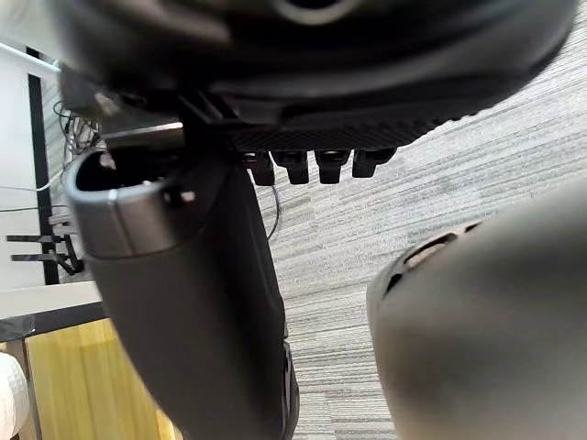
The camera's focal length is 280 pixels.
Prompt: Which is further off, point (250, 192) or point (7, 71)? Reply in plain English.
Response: Point (7, 71) is further.

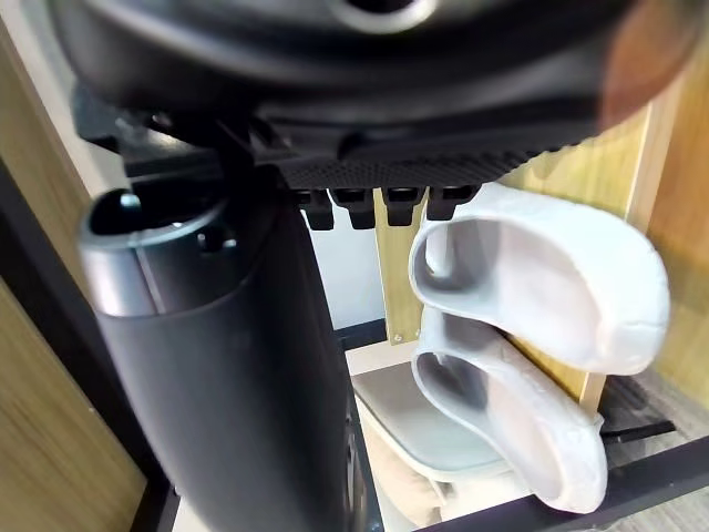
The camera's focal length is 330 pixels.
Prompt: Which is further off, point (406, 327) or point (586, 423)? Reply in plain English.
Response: Point (406, 327) is further.

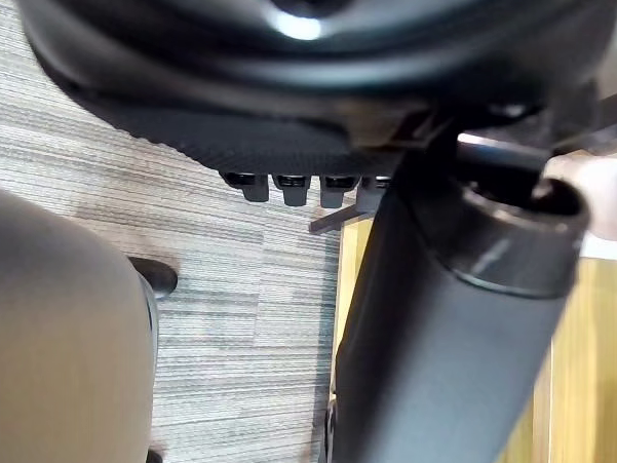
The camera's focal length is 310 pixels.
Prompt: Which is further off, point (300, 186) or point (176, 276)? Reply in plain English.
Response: Point (176, 276) is further.

